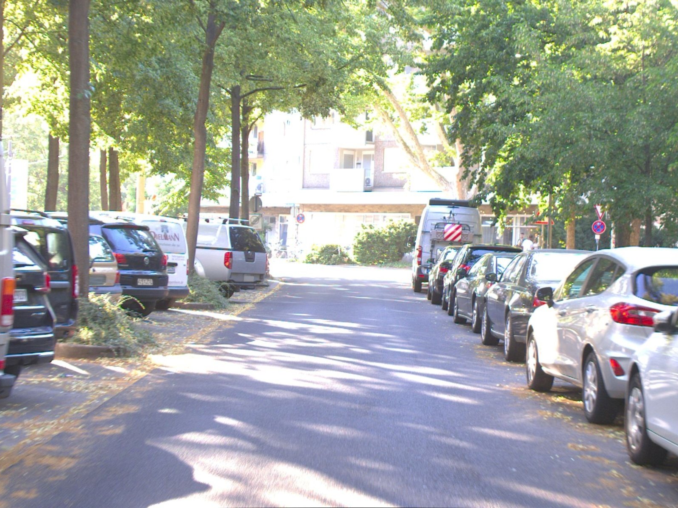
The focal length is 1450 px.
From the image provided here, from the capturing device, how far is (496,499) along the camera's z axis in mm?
8359

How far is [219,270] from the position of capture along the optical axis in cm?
3258

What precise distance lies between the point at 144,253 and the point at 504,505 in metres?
16.2

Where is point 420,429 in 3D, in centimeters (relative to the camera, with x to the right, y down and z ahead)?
(63, 135, 1124)

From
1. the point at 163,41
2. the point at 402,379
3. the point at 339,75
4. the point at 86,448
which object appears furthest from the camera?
the point at 339,75

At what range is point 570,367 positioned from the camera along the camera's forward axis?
14.1 meters

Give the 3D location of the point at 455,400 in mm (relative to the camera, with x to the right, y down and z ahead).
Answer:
(1070, 1339, 13367)

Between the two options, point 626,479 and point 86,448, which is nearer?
point 626,479

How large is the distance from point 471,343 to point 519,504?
12393 mm

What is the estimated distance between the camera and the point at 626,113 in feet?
93.4

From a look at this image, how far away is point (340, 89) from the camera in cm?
4219

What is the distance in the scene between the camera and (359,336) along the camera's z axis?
21.2m

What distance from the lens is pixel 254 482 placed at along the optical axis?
28.8 feet

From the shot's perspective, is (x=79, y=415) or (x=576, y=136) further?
(x=576, y=136)

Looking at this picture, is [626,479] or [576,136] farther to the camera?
[576,136]

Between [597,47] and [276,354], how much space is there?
14.3 meters

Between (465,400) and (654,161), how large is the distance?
16990 mm

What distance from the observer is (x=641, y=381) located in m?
10.1

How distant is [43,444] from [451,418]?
3473mm

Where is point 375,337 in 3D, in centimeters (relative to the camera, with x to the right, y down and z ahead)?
(52, 120, 2095)

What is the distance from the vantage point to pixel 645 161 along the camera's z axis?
96.6 ft

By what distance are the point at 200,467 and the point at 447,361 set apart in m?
8.38

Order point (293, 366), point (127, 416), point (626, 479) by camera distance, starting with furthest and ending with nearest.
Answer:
point (293, 366)
point (127, 416)
point (626, 479)
